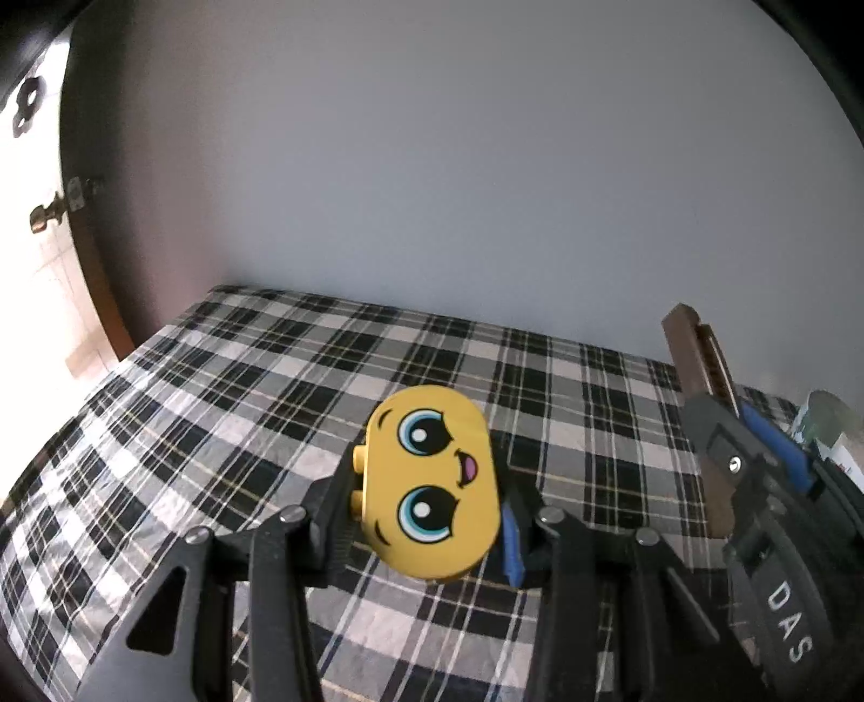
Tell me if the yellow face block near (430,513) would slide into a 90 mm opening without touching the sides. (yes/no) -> Yes
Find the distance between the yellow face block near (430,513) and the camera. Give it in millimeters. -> I'd say 83 mm.
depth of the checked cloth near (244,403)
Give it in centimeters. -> That's 21.0 cm.
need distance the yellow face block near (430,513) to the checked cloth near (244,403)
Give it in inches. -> roughly 7.1 in
